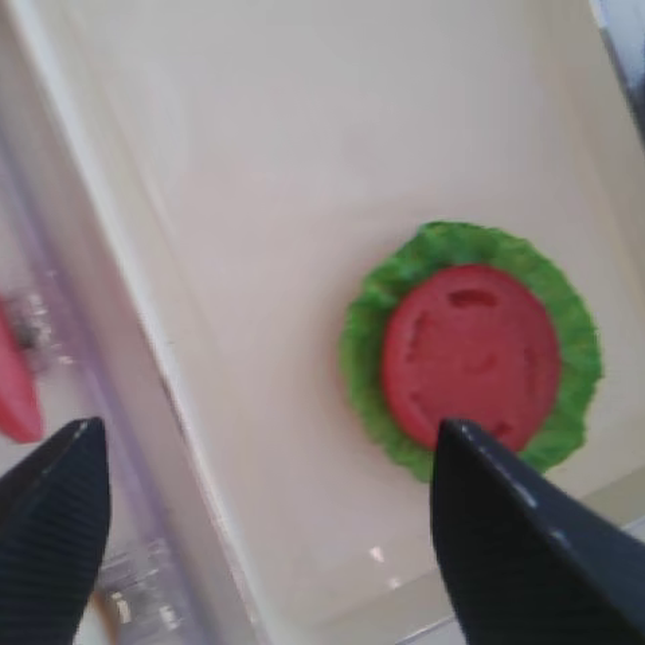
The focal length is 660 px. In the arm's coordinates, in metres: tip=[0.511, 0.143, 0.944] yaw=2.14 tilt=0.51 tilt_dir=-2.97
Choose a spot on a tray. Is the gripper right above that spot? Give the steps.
Tray: pixel (264, 148)
Spot straight below the gripper: (188, 395)
Gap right in the picture ≈ 0.033 m
Gap up in the picture ≈ 0.108 m
Picture right, in the arm's axes = (cos(yaw), sin(yaw)) = (cos(2.14), sin(2.14)) = (-0.539, 0.842)
Picture up, in the arm's axes = (-sin(yaw), cos(yaw)) = (-0.842, -0.539)
Move = gap right · picture right + gap up · picture up = 0.033 · (-0.539, 0.842) + 0.108 · (-0.842, -0.539) = (-0.109, -0.030) m
New position = tip + move = (0.511, 0.143) + (-0.109, -0.030) = (0.402, 0.113) m
Length of the move = √((-0.109)² + (-0.030)²) = 0.113 m
Lined up (within 0.02 m)? 0.113 ≥ 0.02, so no
